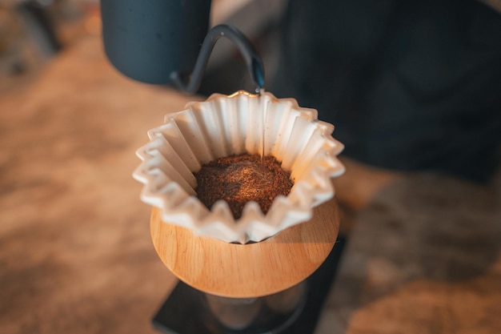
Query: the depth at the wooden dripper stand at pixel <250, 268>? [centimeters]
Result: 31.1 cm.
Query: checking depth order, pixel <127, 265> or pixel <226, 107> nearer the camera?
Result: Pixel <226, 107>.
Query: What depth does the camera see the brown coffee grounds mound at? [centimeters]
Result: 33.0 cm.
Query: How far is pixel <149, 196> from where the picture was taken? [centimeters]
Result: 27.7 cm.
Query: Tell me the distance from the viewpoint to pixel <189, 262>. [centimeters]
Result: 31.5 cm.
